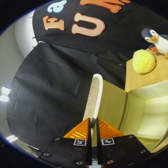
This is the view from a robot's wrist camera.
The z-distance from the camera to pixel [55, 130] is 66.5 centimeters.
The z-distance from the camera to the fluffy yellow ball seen at [143, 61] is 30.0 centimeters.
The z-distance from the camera to pixel [137, 69] is 35.4 centimeters.
